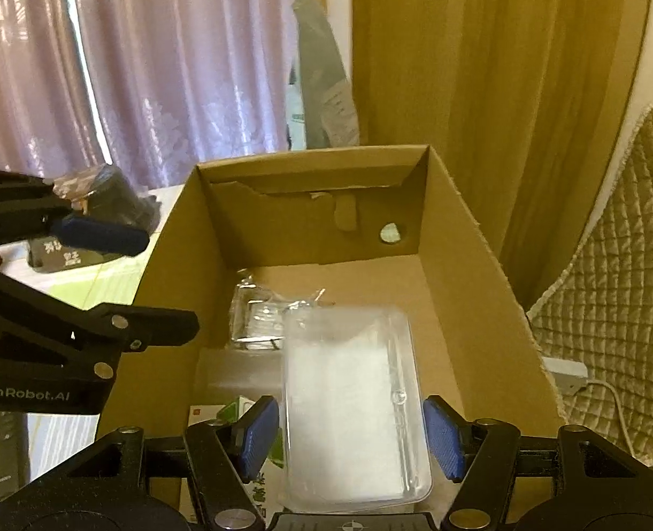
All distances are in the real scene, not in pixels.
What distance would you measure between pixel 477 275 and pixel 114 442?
8.87 inches

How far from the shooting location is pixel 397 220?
38.4 centimetres

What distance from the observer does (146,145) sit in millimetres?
1362

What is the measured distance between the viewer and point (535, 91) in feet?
1.721

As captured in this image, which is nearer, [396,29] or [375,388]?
[375,388]

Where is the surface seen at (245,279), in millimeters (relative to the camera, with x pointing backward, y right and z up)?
(-368, -76, -12)

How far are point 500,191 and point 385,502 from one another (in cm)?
64.9

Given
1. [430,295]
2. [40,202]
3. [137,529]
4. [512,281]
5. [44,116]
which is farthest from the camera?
[44,116]

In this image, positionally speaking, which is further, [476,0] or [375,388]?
[476,0]

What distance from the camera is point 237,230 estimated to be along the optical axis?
38.3 centimetres

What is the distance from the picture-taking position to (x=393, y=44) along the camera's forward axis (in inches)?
18.92

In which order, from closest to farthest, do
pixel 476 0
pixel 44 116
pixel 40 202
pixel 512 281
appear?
pixel 40 202 < pixel 476 0 < pixel 512 281 < pixel 44 116

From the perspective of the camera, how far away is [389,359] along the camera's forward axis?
13.4cm

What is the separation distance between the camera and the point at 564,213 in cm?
69.6

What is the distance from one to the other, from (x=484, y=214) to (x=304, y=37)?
50.8cm

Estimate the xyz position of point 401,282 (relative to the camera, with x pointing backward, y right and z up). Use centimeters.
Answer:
(-38.9, 7.3, -1.7)

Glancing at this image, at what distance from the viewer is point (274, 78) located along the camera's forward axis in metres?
1.245

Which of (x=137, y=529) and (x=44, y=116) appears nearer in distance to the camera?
(x=137, y=529)

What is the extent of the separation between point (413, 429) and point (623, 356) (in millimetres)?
587

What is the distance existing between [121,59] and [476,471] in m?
1.522

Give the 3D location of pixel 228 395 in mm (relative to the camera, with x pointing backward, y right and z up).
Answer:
(-281, -74, -95)

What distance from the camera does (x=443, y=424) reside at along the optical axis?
0.339 ft

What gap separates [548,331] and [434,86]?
0.516 metres
